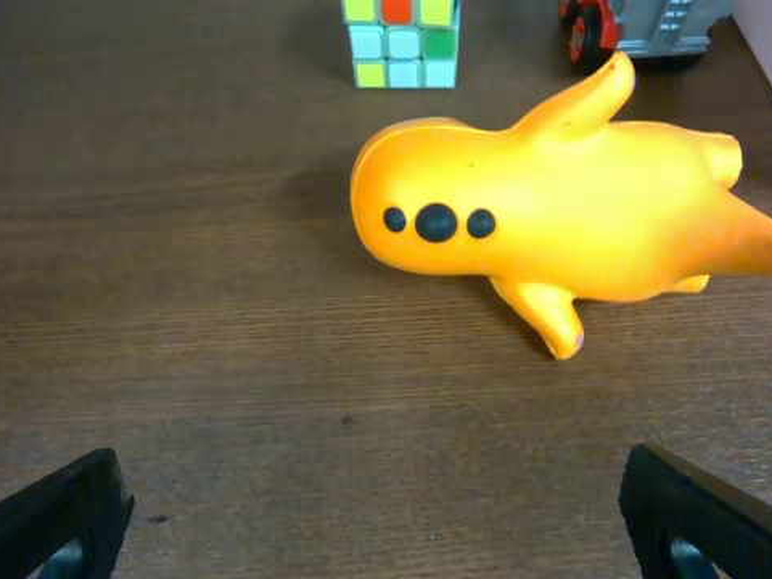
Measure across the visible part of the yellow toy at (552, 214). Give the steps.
Real span ≈ 12.3 cm
Edges: (404, 269), (738, 146)
Apparent span = √((738 − 404)² + (269 − 146)²) = 356 px
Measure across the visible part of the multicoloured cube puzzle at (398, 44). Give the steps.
Real span ≈ 5.6 cm
Edges: (351, 44), (457, 44)
Apparent span = 457 − 351 = 106 px
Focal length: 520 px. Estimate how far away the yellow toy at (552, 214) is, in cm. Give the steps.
Depth = focal length × real span / apparent span = 520 × 12.3 / 356 = 18.0 cm
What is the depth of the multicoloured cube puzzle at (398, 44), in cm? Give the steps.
Depth = focal length × real span / apparent span = 520 × 5.6 / 106 = 27.5 cm
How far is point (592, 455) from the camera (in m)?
0.184
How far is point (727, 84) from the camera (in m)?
0.279
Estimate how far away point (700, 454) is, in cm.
18.1
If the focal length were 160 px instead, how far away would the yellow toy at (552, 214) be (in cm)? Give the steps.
Depth = focal length × real span / apparent span = 160 × 12.3 / 356 = 5.5 cm
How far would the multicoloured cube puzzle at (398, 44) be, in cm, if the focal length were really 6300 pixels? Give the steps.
Depth = focal length × real span / apparent span = 6300 × 5.6 / 106 = 332.8 cm
